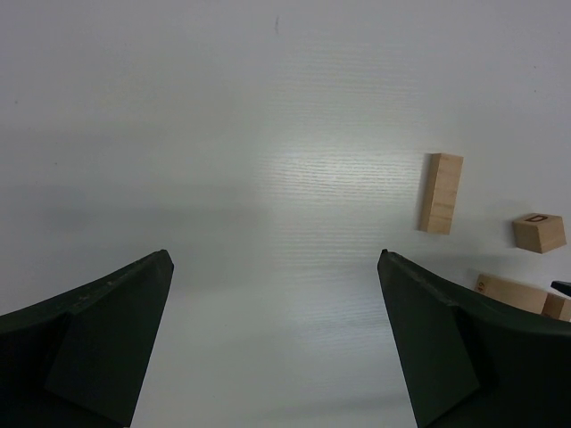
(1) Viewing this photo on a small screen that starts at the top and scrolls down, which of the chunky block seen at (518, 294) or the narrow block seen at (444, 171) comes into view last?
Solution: the chunky block
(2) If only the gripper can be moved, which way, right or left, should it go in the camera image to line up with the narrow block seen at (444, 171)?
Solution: right
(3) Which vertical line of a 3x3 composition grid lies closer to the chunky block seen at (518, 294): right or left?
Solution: right
